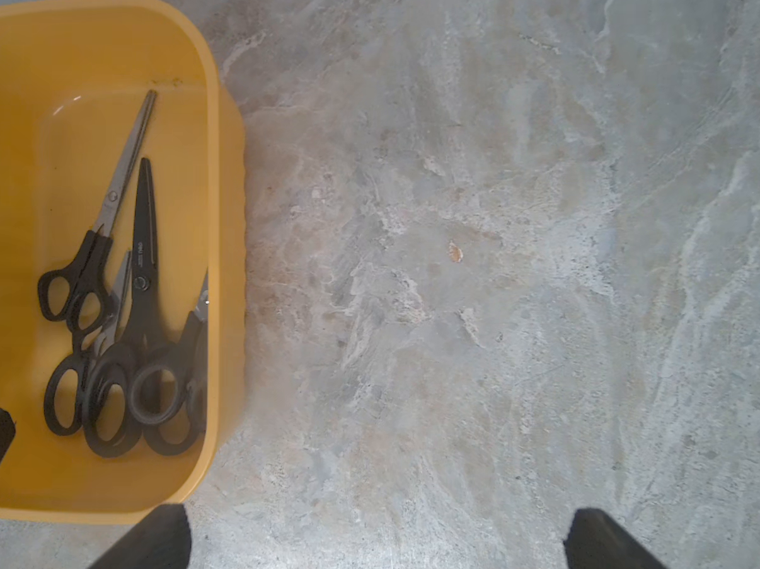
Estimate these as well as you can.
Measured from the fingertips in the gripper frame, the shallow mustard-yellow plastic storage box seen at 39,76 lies 21cm to the left, 8cm up and 22cm forward.
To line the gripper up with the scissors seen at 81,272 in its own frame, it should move 19cm to the left and 3cm down.
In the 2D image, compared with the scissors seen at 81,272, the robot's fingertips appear lower.
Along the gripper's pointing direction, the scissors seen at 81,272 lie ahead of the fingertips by 19cm.
